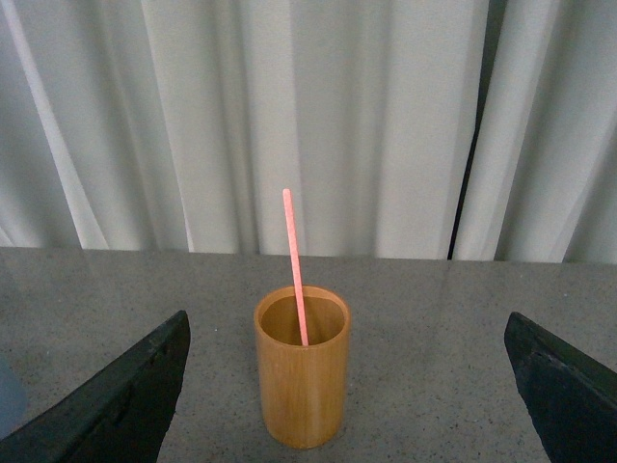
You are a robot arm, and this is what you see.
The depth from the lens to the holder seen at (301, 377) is 30.4 cm.
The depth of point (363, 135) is 57.1 cm.
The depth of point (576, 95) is 50.4 cm.
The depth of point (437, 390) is 41.0 cm.
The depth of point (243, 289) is 57.0 cm.
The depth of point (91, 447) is 6.3 cm.
